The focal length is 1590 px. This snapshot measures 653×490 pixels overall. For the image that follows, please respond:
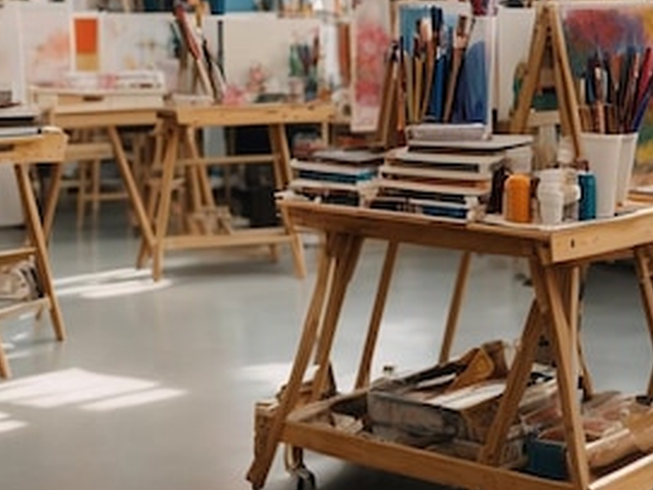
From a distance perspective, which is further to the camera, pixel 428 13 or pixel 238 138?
pixel 238 138

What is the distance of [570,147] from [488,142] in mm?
251

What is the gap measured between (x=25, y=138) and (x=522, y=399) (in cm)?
268

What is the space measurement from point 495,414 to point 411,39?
1.19 m

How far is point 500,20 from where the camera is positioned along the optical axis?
496 centimetres

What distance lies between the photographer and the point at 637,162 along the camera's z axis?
15.9 feet

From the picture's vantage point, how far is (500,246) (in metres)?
4.31

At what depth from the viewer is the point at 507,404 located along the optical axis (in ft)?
14.2

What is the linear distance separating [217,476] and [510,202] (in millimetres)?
1348

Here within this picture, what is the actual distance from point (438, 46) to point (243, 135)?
577 centimetres

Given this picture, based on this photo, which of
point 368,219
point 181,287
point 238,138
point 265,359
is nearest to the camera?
point 368,219

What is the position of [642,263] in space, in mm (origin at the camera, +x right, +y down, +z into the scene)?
(922, 50, 4713)

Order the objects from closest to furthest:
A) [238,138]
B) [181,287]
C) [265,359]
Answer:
[265,359] → [181,287] → [238,138]

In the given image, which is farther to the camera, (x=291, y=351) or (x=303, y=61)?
(x=303, y=61)

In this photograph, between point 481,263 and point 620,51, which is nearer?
point 620,51

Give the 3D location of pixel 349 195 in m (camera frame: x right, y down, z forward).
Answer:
(0.07, -0.14, 4.62)

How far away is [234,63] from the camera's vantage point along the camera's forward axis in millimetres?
8810

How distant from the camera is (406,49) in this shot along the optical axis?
4876 millimetres

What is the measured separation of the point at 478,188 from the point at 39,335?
3.11 metres

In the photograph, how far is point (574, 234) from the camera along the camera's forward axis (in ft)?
13.8

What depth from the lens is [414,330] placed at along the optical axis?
714 cm

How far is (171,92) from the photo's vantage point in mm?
9348

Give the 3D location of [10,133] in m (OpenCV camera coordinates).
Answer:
(-1.28, -0.45, 6.36)
